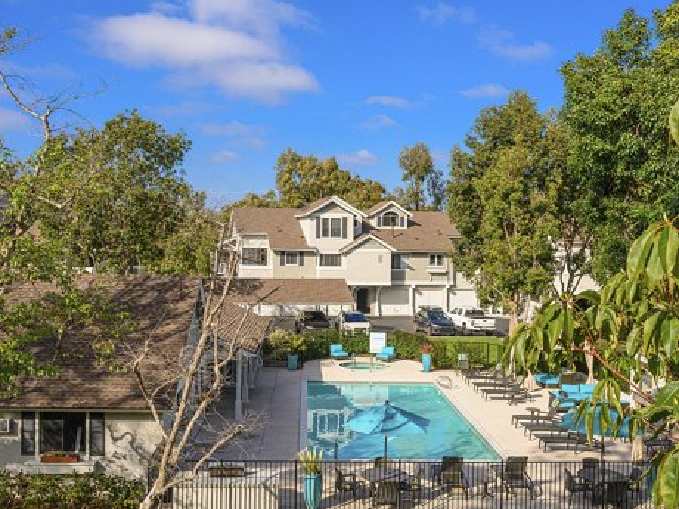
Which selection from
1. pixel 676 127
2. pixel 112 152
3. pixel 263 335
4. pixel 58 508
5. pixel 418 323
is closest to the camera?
pixel 676 127

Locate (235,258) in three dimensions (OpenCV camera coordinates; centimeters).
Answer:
(-194, 8, 1357)

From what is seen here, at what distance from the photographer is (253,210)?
62.0m

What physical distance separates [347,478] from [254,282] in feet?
93.6

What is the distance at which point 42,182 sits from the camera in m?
16.0

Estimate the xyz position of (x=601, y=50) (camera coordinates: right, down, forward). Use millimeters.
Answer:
(8714, -6775, 24209)

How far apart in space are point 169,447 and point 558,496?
11052 mm

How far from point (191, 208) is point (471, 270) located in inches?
595

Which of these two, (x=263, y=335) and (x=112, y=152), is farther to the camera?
(x=112, y=152)

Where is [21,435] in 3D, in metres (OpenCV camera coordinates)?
(-8.20, 4.68, 18.74)

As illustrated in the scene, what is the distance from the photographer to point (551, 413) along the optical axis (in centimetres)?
2520

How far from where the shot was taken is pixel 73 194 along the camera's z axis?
16.2 meters

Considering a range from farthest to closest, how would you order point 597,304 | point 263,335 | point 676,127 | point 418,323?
point 418,323, point 263,335, point 597,304, point 676,127

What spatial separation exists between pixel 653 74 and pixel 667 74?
49 centimetres

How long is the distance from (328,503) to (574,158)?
40.6 ft

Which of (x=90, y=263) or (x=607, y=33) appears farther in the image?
(x=90, y=263)

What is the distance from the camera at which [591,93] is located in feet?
73.6

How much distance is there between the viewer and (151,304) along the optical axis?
74.0 ft

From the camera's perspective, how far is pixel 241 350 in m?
24.8

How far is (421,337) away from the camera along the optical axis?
39.7 metres

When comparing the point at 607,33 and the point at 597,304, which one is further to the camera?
the point at 607,33

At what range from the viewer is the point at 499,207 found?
106ft

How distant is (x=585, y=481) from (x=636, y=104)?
10124mm
